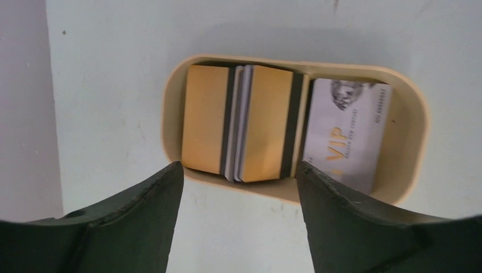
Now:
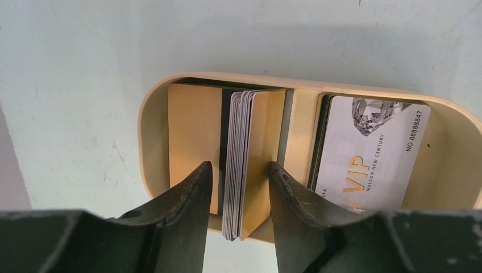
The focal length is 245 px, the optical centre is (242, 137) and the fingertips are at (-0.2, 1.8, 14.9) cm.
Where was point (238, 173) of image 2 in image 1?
[240, 131]
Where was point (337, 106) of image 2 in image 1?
[319, 86]
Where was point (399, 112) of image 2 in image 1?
[367, 90]
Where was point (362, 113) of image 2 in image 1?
[338, 91]
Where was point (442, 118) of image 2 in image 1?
[401, 96]
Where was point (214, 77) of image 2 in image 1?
[223, 58]
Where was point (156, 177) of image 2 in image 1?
[173, 146]
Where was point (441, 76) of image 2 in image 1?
[400, 65]
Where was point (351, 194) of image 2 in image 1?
[333, 162]
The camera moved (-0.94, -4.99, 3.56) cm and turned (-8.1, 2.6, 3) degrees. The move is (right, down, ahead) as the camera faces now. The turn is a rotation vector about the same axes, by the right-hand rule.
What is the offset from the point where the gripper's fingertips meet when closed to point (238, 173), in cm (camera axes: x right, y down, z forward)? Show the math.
Same point in image 1: (240, 131)
Lens distortion: small
With the camera's turn undone = (240, 131) rotated by (8.1, -2.6, -3) degrees = (228, 96)
Parallax in y = 96 − 173 = -77 px
Pixels from centre = 96 − 137 = -41 px
Depth = (focal length × move down − pixels from centre × move ahead) ÷ parallax = (245 × (-4.99) − (-41) × 3.56) ÷ (-77) = (-1222.55 − (-145.96)) ÷ (-77) = -1076.59 ÷ (-77) = 14.0 cm
Right of the camera = (x − centre x) × depth ÷ focal length = (238 − 242) × 14.0 ÷ 245 = -0.2 cm
Down from the camera = (y − centre y) × depth ÷ focal length = (173 − 137) × 14.0 ÷ 245 = 2.1 cm
Offset = (right, down, depth) − fingertips = (-0.2, 2.1, 14.0) − (-0.2, 1.8, 14.9) = (0.0, 0.3, -0.9) cm
If I closed now, would that point be between the fingertips? yes
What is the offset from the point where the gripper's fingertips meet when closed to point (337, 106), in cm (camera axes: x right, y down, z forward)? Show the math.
Same point in image 1: (319, 86)
Lens distortion: small
With the camera's turn undone = (319, 86) rotated by (8.1, -2.6, -3) degrees = (306, 46)
Parallax in y = 46 − 106 = -60 px
Pixels from centre = 46 − 137 = -91 px
Depth = (focal length × move down − pixels from centre × move ahead) ÷ parallax = (245 × (-4.99) − (-91) × 3.56) ÷ (-60) = (-1222.55 − (-323.96)) ÷ (-60) = -898.59 ÷ (-60) = 15.0 cm
Right of the camera = (x − centre x) × depth ÷ focal length = (337 − 242) × 15.0 ÷ 245 = 5.8 cm
Down from the camera = (y − centre y) × depth ÷ focal length = (106 − 137) × 15.0 ÷ 245 = -1.9 cm
Offset = (right, down, depth) − fingertips = (5.8, -1.9, 15.0) − (-0.2, 1.8, 14.9) = (6.0, -3.7, 0.1) cm
If I closed now, would that point be between the fingertips? no
